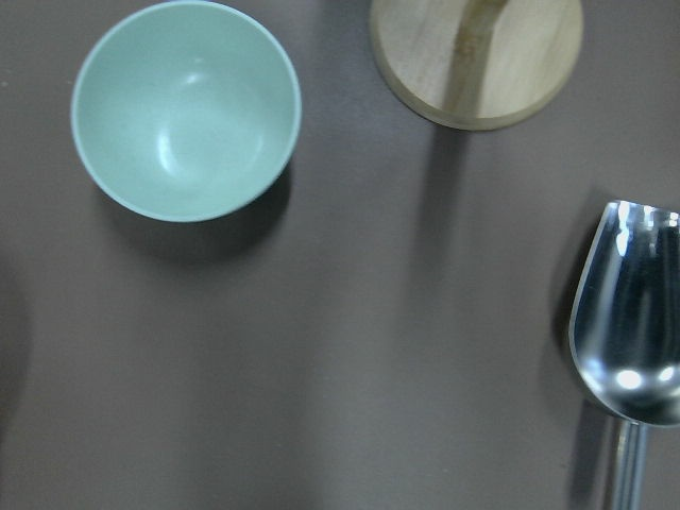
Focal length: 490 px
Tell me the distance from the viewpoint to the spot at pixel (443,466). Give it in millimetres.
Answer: 331 mm.
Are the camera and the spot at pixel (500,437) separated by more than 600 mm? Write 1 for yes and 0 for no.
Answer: 0
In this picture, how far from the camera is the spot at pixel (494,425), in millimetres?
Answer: 333 mm.
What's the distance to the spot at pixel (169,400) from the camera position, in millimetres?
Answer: 333 mm.
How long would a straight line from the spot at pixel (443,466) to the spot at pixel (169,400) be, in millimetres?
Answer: 190 mm.
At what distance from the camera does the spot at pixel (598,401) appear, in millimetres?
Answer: 294 mm.
